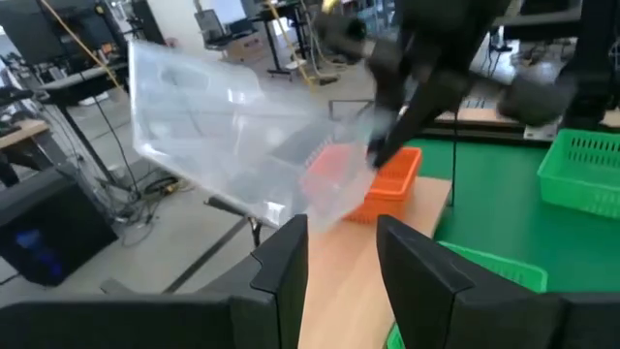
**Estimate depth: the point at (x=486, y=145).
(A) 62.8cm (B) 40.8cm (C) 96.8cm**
A

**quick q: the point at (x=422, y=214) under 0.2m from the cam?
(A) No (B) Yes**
A

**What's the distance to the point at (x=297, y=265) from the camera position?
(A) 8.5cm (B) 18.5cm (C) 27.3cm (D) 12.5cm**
A

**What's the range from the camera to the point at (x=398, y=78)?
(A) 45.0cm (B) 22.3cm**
B

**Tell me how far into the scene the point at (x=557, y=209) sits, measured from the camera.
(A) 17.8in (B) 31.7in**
A

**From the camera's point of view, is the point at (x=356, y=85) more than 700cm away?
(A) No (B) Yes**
A

